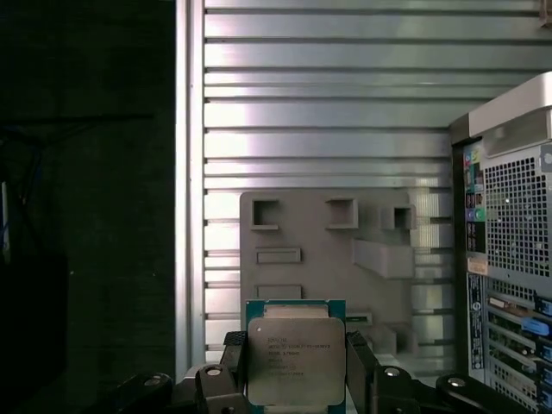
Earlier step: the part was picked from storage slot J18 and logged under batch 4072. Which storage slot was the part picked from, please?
J18

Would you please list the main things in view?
A processor chip, black gripper fingers, a grey moulded fixture, a ridged metal surface and part of a computer case

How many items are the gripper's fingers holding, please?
One

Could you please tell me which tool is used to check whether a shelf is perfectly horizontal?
A spirit level

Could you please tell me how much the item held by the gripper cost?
I can't tell its cost from a photo.

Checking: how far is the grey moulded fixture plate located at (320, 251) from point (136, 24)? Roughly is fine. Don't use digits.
fifty inches

